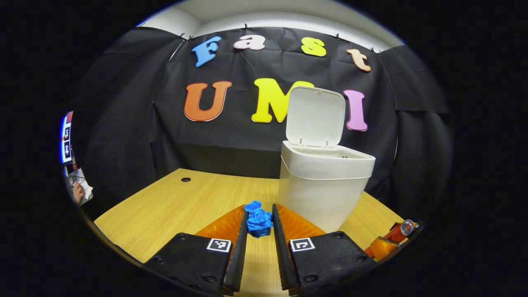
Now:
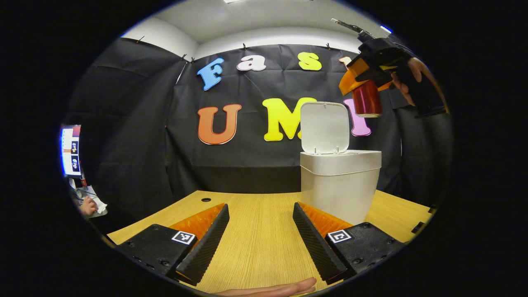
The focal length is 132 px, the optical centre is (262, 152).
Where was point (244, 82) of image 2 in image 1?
[238, 60]
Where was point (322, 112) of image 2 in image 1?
[315, 100]
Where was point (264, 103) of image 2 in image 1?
[256, 82]
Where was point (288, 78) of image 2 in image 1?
[286, 59]
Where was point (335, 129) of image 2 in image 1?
[328, 120]
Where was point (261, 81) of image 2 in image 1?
[256, 60]
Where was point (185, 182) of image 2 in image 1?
[169, 160]
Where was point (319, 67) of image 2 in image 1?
[323, 53]
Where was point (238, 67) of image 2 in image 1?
[235, 45]
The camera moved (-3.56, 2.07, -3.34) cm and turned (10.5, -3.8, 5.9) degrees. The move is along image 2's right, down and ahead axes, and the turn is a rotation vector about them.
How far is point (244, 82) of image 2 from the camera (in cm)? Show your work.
Match in image 1: (238, 60)
Lens distortion: too large to triangulate
Estimated depth ≈ 75.8 cm
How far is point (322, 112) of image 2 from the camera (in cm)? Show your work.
Match in image 1: (315, 100)
Lens distortion: too large to triangulate
Estimated depth ≈ 38.8 cm
